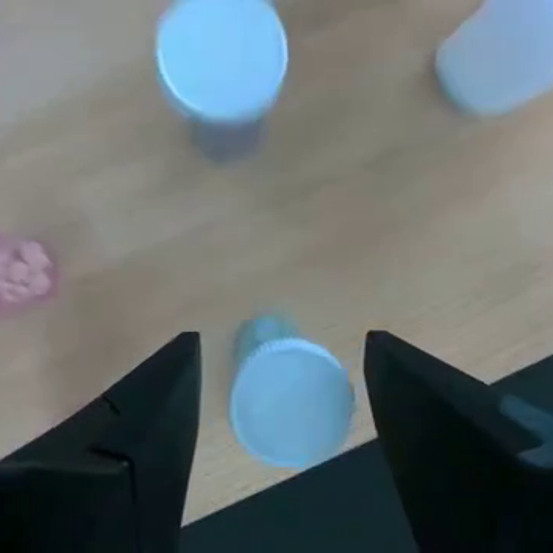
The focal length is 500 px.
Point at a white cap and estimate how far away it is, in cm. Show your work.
Location: (221, 48)
Endpoints: (157, 61), (286, 61)
Span in the image = 286 - 157 = 129 px
Physical span: about 2.6 cm
Depth = focal length * physical span / span in the image = 500 * 2.6 / 129 = 10.1 cm
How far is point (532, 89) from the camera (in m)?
0.14
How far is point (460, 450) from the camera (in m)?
0.07
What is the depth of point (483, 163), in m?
0.16
